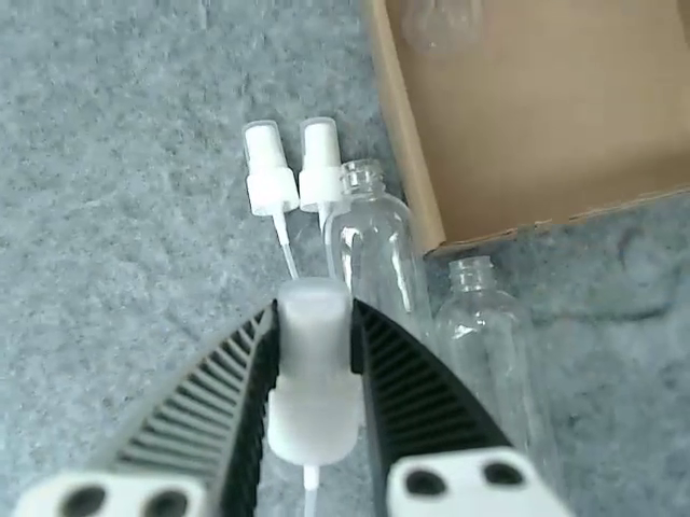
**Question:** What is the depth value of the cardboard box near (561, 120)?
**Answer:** ~0.25 m

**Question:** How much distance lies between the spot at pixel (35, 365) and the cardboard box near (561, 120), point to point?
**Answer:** ~0.30 m

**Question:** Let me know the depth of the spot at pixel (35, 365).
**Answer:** ~0.25 m

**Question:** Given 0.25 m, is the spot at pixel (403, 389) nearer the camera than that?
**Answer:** yes

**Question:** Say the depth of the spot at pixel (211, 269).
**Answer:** ~0.25 m

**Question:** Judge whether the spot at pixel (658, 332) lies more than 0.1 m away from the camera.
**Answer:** yes

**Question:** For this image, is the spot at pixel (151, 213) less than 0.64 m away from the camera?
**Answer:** yes

